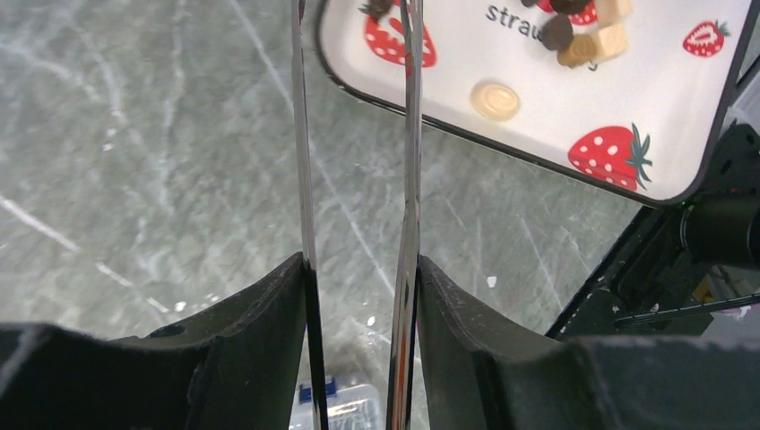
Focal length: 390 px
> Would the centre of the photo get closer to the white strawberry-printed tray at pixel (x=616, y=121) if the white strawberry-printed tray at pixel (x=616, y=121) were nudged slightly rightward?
no
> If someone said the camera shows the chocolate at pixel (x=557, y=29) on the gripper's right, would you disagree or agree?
agree
